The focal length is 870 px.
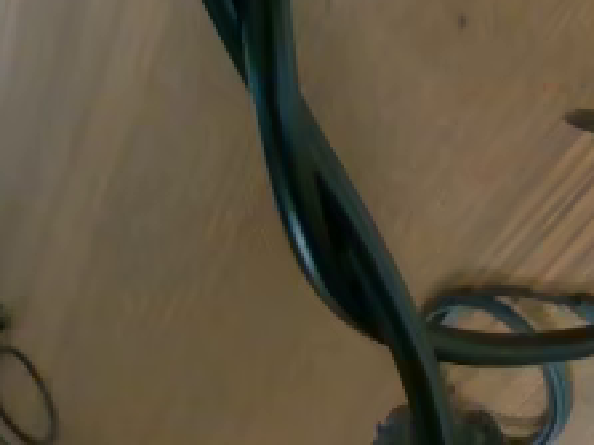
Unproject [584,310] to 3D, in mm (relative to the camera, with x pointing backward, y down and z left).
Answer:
(-386, 41, -132)

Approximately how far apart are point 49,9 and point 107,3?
0.062 m

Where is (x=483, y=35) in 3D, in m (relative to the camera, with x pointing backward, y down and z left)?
(-0.377, -0.084, -0.084)

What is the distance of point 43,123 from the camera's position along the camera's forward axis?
2.088 ft

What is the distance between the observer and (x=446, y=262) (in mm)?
437

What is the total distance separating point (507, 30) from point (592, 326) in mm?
137

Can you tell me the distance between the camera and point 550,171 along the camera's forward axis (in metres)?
0.377

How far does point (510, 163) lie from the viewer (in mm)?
391

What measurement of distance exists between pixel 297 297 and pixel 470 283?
0.409 ft

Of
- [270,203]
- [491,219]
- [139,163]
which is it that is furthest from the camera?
[139,163]

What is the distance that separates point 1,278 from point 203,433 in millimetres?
231

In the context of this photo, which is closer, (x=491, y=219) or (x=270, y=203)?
(x=491, y=219)

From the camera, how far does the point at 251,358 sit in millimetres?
571

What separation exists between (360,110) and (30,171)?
0.321 m

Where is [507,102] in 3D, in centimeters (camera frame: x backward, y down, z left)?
(-38.0, -5.4, -9.6)

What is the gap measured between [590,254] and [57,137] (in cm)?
39.5

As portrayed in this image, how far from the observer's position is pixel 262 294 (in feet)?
1.776

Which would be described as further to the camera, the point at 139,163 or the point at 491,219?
the point at 139,163

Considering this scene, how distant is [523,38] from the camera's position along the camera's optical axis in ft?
1.193

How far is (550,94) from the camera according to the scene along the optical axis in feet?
1.194

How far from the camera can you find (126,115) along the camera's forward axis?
0.571m

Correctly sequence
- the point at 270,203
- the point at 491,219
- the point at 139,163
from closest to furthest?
1. the point at 491,219
2. the point at 270,203
3. the point at 139,163
